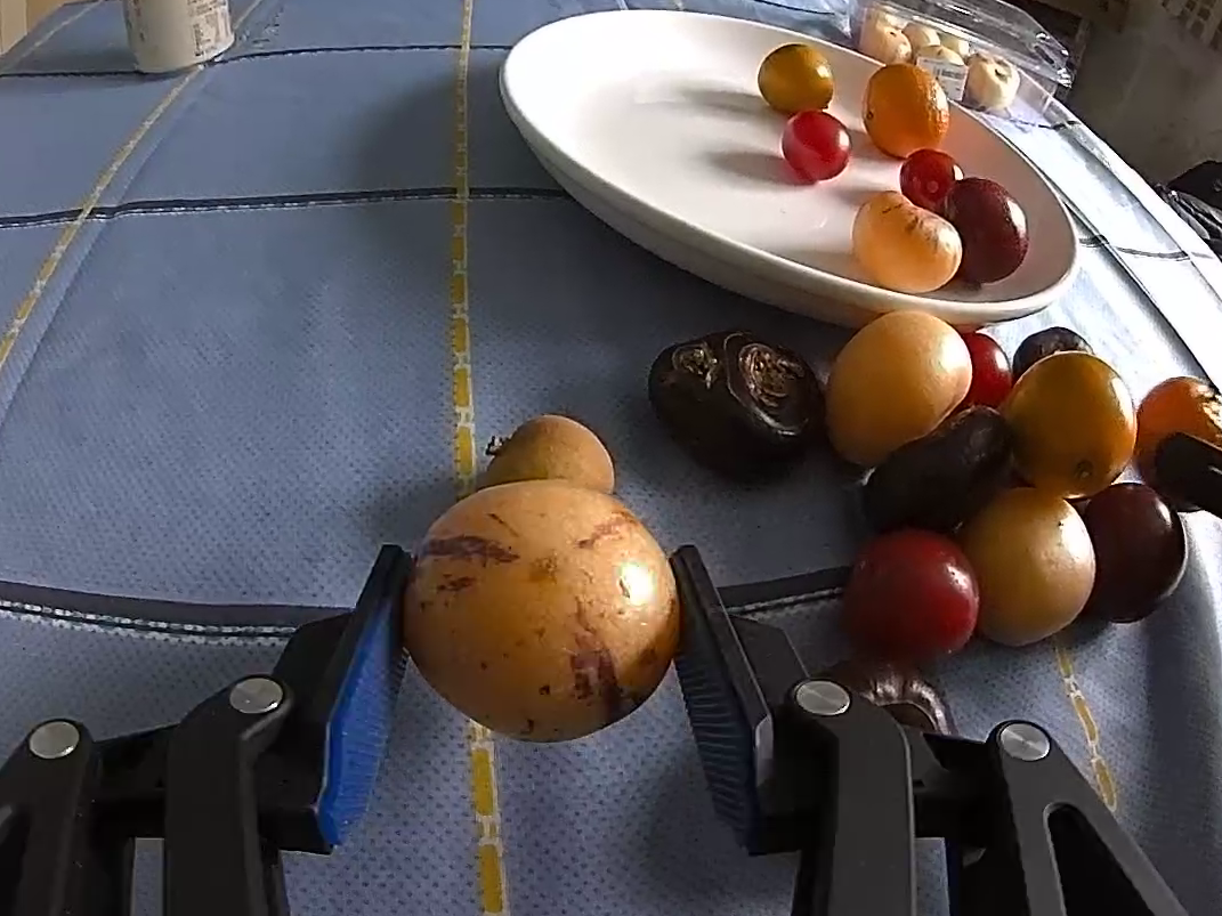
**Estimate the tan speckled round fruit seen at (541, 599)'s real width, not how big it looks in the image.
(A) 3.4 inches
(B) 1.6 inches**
(B)

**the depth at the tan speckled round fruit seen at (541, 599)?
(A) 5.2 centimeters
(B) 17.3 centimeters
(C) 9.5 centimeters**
(C)

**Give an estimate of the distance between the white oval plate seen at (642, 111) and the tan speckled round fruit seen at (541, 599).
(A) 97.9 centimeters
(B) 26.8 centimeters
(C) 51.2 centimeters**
(B)

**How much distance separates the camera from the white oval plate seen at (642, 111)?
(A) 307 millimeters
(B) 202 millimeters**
(A)

